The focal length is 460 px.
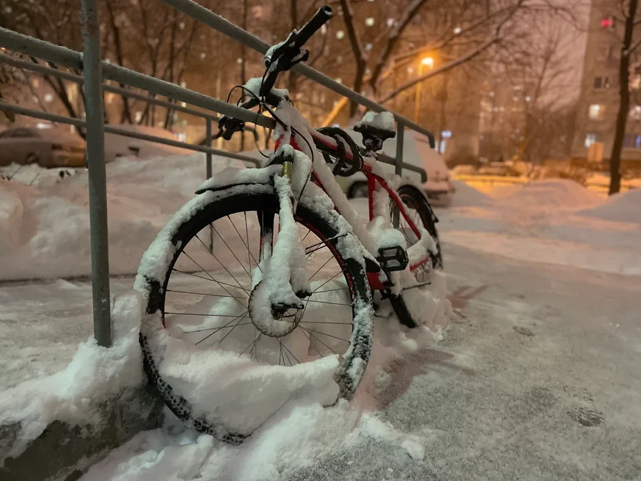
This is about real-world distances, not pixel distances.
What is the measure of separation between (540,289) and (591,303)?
47 centimetres

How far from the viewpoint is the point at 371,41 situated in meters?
16.9

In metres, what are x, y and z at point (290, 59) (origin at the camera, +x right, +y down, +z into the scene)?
(-0.13, -0.78, 2.00)

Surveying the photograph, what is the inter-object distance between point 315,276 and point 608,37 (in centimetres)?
4556

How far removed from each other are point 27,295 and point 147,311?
48.7 inches

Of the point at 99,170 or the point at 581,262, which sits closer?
the point at 99,170

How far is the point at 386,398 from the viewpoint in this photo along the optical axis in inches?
86.3

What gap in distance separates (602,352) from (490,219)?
6666mm

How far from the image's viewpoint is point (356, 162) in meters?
2.53

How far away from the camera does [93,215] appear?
159 cm

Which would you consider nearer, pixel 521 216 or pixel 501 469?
pixel 501 469

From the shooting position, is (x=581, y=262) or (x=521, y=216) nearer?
(x=581, y=262)

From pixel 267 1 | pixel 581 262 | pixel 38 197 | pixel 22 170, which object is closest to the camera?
pixel 38 197

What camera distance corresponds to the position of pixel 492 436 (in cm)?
195

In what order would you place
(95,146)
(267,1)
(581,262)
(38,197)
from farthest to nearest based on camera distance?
(267,1) > (581,262) > (38,197) > (95,146)

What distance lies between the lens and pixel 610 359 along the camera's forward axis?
2.84m

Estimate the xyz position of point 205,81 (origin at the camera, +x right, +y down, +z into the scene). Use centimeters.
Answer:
(-695, -967, 2806)

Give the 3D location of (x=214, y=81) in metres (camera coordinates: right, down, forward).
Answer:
(-6.22, -9.36, 27.16)

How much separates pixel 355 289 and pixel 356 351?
28 cm

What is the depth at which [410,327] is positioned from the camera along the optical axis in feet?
9.50

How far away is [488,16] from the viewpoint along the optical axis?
13574mm

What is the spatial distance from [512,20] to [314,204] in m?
14.4

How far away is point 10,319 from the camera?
214 centimetres
